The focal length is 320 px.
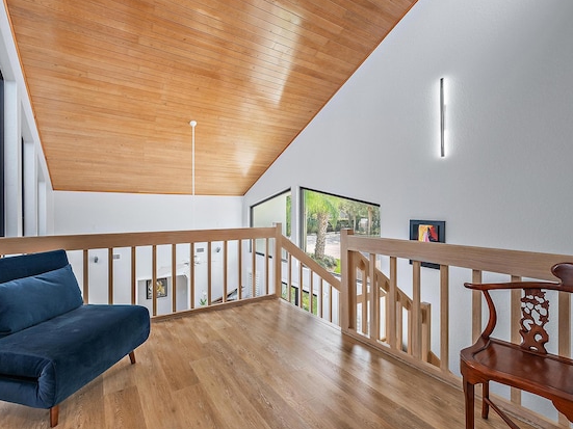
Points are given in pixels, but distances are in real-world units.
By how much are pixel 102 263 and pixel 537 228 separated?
7.07m

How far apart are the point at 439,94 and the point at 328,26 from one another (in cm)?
152

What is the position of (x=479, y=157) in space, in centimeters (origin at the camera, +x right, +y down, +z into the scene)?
(199, -59, 341)

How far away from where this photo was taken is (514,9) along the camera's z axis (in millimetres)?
3175

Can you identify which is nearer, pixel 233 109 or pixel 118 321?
pixel 118 321

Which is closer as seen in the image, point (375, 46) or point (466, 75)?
point (466, 75)

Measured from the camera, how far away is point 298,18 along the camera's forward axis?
3639 mm

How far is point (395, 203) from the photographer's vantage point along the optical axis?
4.20m

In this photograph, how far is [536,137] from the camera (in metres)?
3.03

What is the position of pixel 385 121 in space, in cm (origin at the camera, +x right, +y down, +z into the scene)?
(129, -122, 428)

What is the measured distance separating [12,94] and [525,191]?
5057 mm

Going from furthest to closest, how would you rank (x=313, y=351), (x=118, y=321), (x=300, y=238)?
(x=300, y=238) > (x=313, y=351) > (x=118, y=321)

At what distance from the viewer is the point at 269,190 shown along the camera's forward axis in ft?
22.2

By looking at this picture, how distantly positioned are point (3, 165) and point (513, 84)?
5059mm

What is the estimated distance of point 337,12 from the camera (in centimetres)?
370

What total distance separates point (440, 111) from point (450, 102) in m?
0.13

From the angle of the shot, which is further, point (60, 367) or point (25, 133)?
point (25, 133)

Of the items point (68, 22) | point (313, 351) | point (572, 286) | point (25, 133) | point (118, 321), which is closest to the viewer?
point (572, 286)

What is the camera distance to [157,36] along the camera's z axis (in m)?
3.42

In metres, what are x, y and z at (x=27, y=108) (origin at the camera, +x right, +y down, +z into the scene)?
(-3.03, -1.24, 3.65)

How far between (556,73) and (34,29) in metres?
4.86

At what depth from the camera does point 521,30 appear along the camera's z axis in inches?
123

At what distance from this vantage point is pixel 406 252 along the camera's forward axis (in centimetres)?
211
